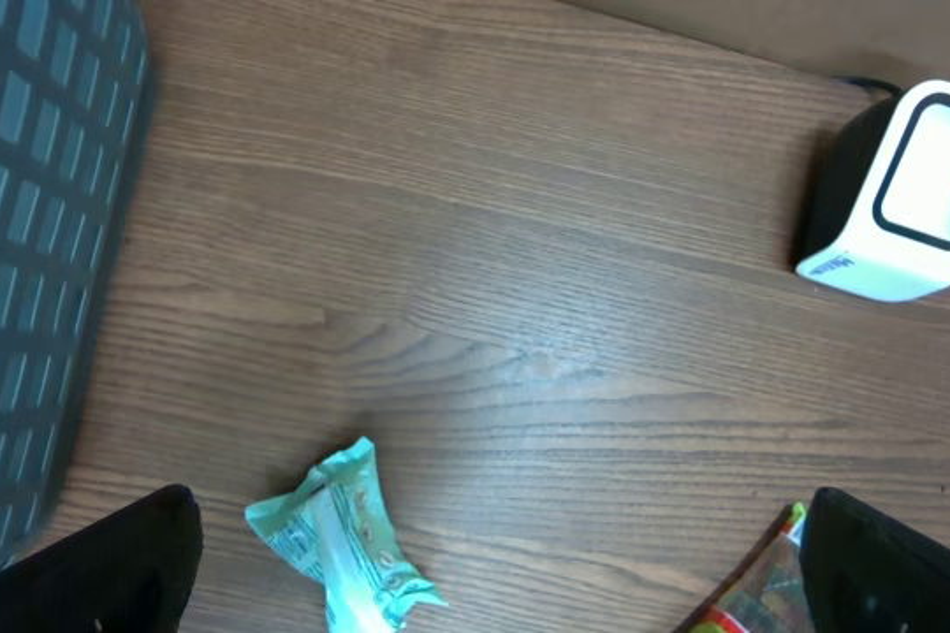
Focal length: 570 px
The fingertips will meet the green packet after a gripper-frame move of 0.09 metres left, 0.17 metres down and 0.16 metres forward.
